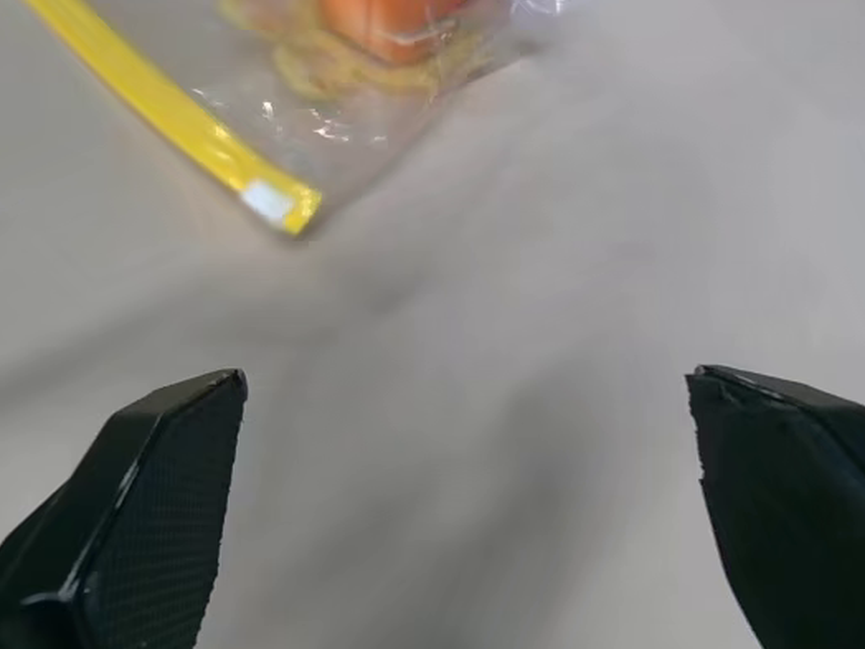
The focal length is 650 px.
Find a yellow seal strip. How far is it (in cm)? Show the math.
Pixel: (273, 192)
Opposite edges: (115, 91), (144, 57)
Span in pixels = √((144 − 115)² + (91 − 57)²) = 45 px
True span ≈ 1.2 cm
Distance = focal length × true span ÷ span in pixels = 650 × 1.2 ÷ 45 = 17.3 cm
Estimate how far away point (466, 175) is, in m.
0.19
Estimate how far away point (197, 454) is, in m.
0.08
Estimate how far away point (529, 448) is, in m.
0.15
